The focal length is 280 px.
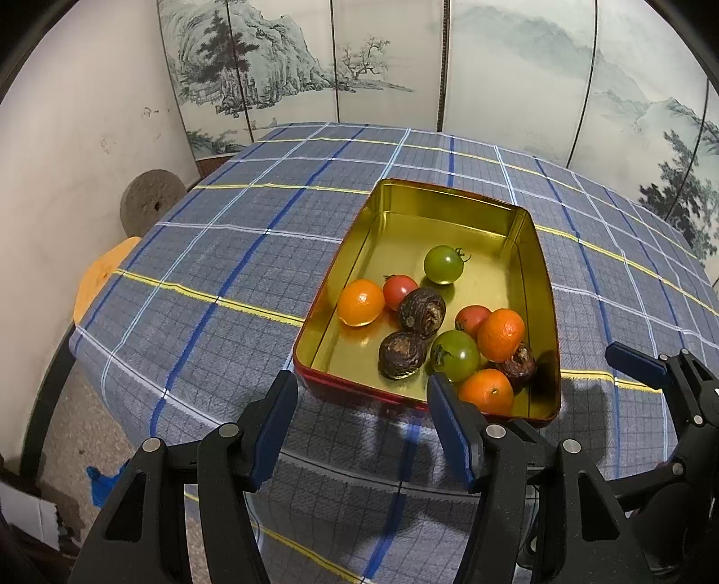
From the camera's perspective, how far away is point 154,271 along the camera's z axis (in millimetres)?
285

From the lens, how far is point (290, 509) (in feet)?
0.464

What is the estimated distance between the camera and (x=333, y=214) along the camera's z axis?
32.9cm

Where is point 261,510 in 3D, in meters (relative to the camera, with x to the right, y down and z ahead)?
(-0.067, 0.140, 0.140)

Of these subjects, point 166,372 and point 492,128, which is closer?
point 166,372

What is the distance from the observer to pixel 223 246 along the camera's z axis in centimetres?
30.1

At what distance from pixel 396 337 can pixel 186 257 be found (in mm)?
276

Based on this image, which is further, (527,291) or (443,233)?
(443,233)

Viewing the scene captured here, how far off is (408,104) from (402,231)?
2.642ft

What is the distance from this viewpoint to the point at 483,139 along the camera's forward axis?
2.497ft

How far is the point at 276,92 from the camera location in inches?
37.53

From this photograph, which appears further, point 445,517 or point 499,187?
point 499,187

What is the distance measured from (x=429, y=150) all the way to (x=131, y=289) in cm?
54.9

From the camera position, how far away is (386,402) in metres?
0.155

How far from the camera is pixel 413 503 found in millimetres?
142

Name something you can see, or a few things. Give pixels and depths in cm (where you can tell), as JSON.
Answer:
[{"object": "round stone disc", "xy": [150, 200], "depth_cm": 110.9}, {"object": "counter", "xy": [224, 269], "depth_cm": 27.8}, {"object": "folding screen", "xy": [359, 59]}, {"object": "green tomato", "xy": [443, 264], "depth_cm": 23.1}, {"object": "gold-lined tin", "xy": [449, 197], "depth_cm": 28.1}]

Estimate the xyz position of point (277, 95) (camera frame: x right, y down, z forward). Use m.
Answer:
(-0.381, -0.962, 0.968)

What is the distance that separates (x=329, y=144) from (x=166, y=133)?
1414mm
